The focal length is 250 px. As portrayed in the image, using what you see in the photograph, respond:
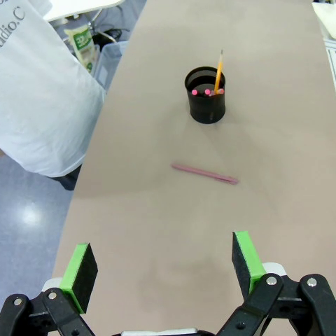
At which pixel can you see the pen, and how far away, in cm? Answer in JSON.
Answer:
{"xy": [205, 174], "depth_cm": 52.1}

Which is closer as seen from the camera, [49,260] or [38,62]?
[38,62]

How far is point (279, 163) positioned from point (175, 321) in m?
0.382

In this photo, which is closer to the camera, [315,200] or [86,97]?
[315,200]

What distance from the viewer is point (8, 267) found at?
1565 mm

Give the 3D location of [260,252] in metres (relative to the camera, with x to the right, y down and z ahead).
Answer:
(0.178, 0.161, 0.445)

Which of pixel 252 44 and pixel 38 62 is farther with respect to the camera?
pixel 252 44

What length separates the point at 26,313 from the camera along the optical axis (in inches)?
3.16

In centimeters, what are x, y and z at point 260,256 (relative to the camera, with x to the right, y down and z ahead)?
(17.6, 16.7, 44.2)

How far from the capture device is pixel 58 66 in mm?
561

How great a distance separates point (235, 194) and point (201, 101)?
195mm

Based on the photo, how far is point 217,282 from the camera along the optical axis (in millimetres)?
441

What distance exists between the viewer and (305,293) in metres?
0.082

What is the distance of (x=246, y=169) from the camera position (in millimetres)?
511

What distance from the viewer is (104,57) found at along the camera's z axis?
191.0cm

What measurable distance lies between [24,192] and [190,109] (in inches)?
67.06

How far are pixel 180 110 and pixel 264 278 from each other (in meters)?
0.529

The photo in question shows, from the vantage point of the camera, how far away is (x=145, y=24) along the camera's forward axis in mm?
742
